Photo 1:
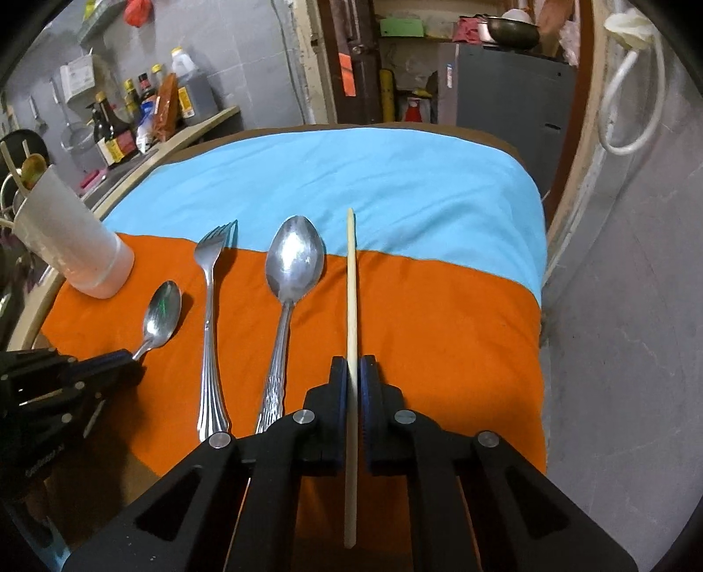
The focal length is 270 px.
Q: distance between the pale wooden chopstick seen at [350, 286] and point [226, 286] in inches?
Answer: 3.3
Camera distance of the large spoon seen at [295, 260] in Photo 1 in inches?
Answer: 6.1
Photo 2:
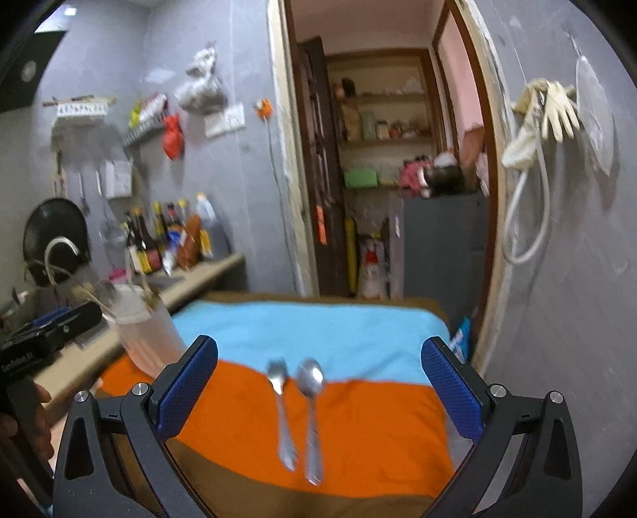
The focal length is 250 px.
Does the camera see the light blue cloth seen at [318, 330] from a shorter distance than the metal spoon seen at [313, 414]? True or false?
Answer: false
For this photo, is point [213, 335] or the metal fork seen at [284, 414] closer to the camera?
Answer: metal fork seen at [284, 414]
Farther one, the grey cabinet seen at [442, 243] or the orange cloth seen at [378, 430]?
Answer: grey cabinet
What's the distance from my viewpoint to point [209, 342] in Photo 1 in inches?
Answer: 5.4
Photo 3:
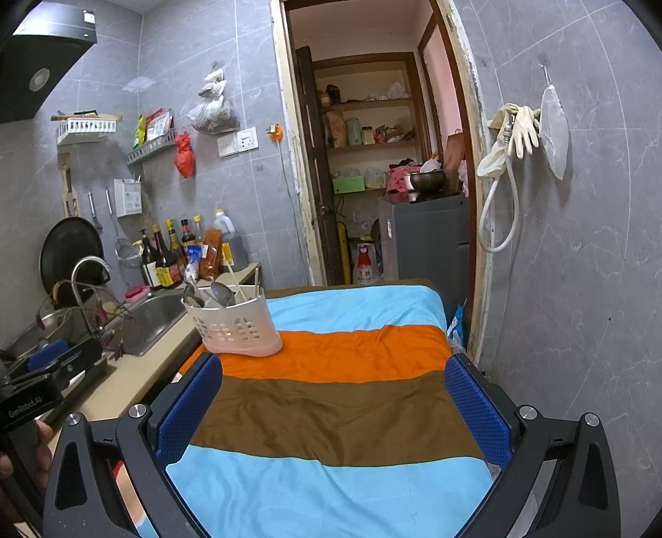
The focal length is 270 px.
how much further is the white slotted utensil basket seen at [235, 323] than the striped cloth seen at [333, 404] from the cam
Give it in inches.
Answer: 4.4
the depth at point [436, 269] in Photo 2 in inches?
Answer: 43.0
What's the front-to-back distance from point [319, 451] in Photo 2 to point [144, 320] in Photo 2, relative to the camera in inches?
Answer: 1.4
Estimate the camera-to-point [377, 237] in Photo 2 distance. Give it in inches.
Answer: 75.5
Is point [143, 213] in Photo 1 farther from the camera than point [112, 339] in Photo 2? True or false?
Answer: false
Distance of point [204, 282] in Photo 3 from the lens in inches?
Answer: 38.4
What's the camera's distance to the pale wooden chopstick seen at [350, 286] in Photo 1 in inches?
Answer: 5.9
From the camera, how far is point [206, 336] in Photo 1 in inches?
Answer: 5.5
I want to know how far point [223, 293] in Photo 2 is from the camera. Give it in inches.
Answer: 21.4
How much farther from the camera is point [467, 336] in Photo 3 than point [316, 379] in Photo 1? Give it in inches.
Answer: 43.9
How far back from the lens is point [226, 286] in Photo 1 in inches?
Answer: 6.5
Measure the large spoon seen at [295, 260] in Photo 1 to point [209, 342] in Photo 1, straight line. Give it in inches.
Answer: 2.8
